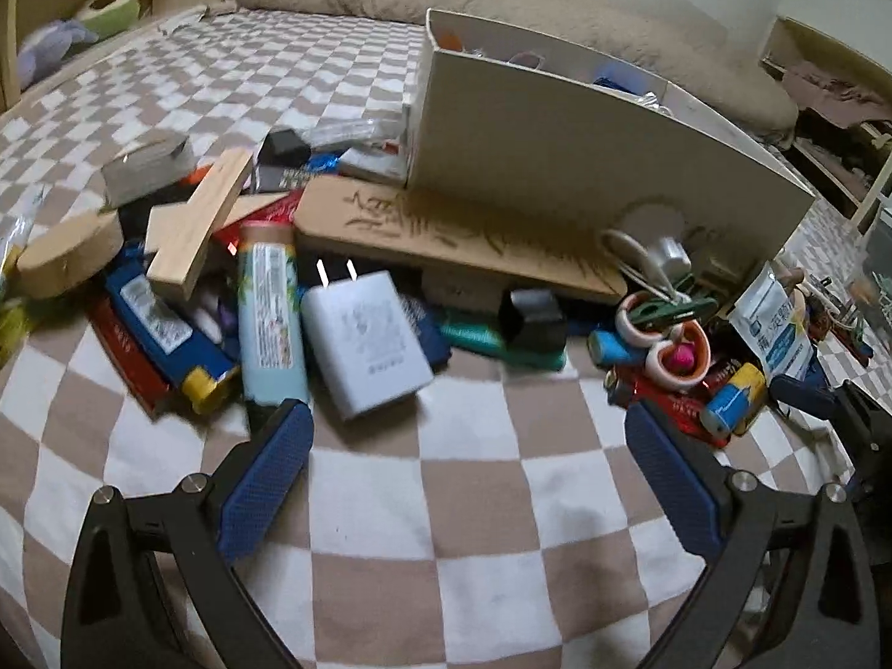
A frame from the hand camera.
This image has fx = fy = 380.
Operator: Could you tell me the width of the white charger?
Robot: roughly 37 millimetres
Operator: Which of the two, the engraved wooden plank or the wooden block, is further from the camera?
Robot: the engraved wooden plank
Operator: Which is more close to camera, the white charger or the cream box?
Robot: the white charger
Operator: How far is the pale green tube near x=268, y=315 to the cream box near x=582, y=149?
Robot: roughly 155 millimetres
Operator: Any idea how far the white charger near x=366, y=340 is from the wooden block near x=197, y=223?
Robot: roughly 89 millimetres
Operator: From the camera, how far is the blue-and-yellow pack?
Robot: roughly 107 millimetres
